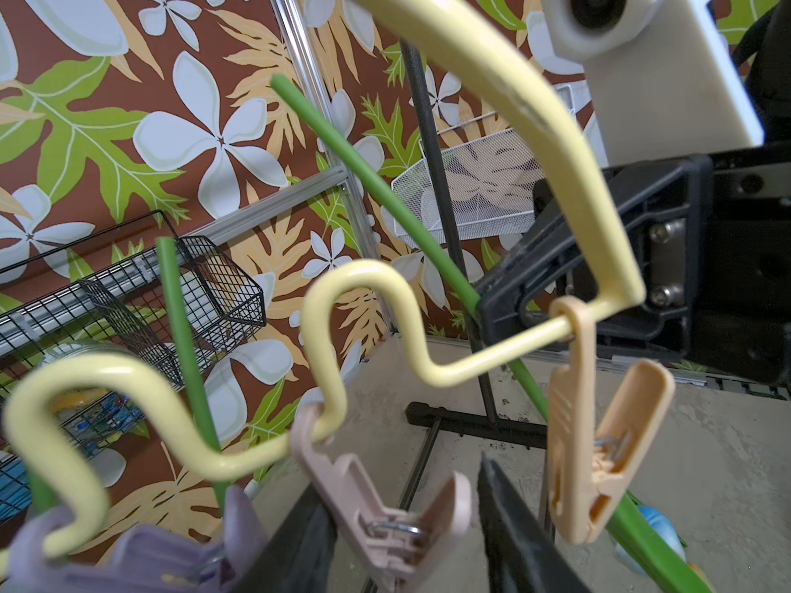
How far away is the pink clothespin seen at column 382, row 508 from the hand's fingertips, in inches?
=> 0.4
